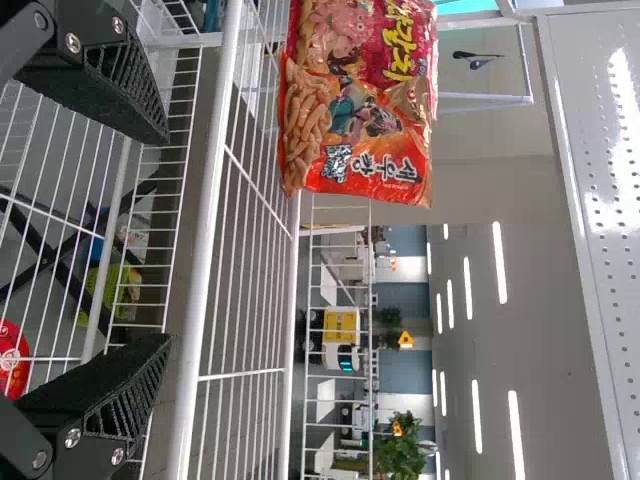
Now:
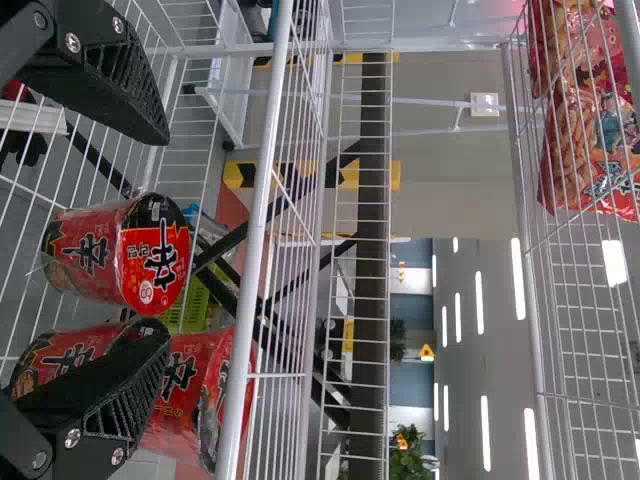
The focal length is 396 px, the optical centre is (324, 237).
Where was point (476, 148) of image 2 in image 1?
[466, 133]
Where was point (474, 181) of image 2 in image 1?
[465, 166]
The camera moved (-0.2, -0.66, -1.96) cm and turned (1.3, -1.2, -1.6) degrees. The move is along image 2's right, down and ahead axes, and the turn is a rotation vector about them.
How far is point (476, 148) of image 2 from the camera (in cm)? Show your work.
Match in image 1: (466, 133)
Lens distortion: small
With the camera's turn undone = (466, 133) rotated by (-1.3, 1.2, 1.6) degrees = (477, 146)
Disparity in y = 146 − 148 = -2 px, too small to triangulate
Depth ≈ 167.3 cm
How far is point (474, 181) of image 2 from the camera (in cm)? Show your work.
Match in image 1: (465, 166)
Lens distortion: small
With the camera's turn undone = (465, 166) rotated by (-1.3, 1.2, 1.6) degrees = (476, 179)
Disparity in x = 476 − 474 = 2 px, too small to triangulate
Depth ≈ 165.5 cm
